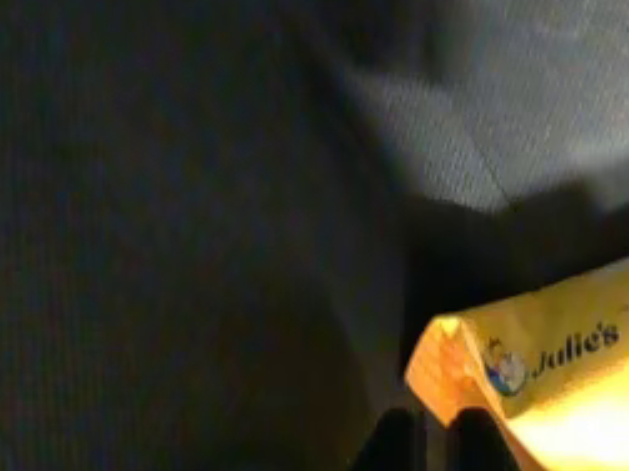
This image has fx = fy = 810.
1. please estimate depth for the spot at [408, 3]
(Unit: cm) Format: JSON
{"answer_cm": 12.2}
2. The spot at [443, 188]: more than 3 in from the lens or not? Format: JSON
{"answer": true}
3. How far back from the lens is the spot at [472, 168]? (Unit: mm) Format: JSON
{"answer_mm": 132}
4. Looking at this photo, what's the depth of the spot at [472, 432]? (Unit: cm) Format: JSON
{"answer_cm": 8.4}
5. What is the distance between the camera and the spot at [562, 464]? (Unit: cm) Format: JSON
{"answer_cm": 12.1}
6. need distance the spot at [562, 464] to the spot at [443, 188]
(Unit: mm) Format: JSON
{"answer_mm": 47}
